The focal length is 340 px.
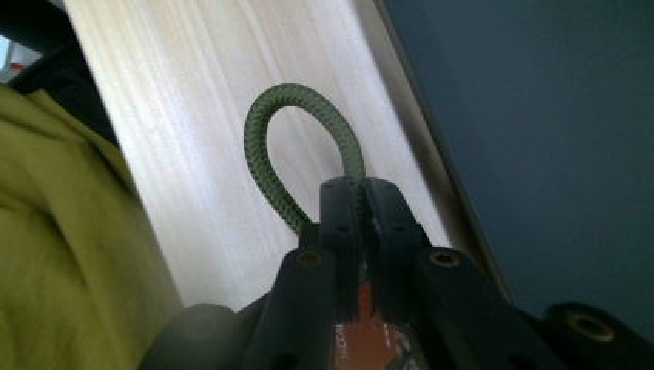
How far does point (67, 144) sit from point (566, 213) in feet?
0.932

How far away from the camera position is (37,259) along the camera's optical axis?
19.8cm

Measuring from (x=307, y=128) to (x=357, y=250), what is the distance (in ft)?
0.258

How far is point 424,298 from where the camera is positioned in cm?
6.6

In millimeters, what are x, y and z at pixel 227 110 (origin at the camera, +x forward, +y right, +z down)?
(149, -44, -33)

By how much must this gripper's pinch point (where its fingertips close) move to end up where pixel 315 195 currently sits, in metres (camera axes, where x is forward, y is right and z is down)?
(0.034, -0.014, -0.002)

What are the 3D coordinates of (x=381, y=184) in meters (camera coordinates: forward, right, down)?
(0.101, 0.017, 0.000)

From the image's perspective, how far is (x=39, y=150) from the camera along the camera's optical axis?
216mm

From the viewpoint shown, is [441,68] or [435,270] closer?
[435,270]

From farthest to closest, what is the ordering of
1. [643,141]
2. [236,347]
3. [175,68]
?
[175,68] > [643,141] > [236,347]

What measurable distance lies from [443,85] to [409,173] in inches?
1.47

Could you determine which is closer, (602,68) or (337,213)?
(337,213)

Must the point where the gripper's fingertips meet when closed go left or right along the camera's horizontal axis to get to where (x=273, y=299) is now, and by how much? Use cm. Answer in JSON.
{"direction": "left", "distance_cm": 1.8}

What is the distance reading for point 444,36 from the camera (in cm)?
13.1

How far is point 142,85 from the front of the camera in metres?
0.155

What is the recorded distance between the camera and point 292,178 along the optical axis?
14.7cm

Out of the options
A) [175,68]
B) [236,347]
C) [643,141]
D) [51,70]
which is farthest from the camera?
[51,70]

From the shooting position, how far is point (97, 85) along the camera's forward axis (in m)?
0.159

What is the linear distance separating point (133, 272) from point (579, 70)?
0.252m

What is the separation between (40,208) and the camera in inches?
8.41

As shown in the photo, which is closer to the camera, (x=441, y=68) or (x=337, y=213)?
(x=337, y=213)

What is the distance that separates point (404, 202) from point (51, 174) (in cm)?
23.2

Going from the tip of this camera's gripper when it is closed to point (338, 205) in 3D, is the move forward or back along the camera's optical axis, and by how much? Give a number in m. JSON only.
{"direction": "back", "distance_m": 0.023}

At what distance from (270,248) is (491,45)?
0.404ft

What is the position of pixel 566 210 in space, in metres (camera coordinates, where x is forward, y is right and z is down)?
(0.129, 0.093, 0.010)

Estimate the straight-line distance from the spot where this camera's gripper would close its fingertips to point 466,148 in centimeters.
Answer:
5.5

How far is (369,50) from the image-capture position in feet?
0.452
